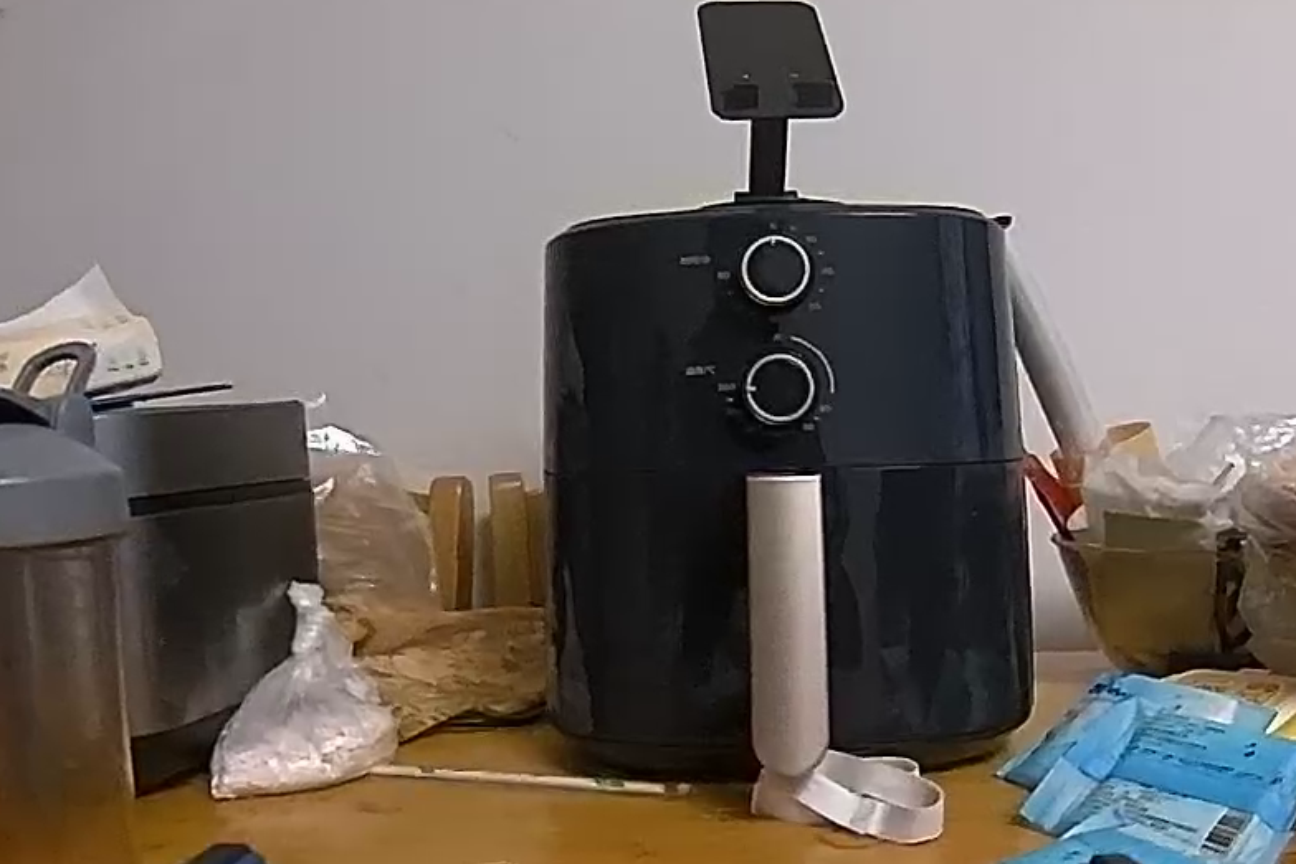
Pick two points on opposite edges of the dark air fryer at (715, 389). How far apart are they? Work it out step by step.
Physical size ≈ 24.5 cm
Opposite edges: (547, 394), (1013, 381)
Apparent size = √((1013 − 547)² + (394 − 381)²) = 466 px
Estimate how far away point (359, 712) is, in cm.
66.9
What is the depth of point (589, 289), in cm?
61.8
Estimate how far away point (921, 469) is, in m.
0.60
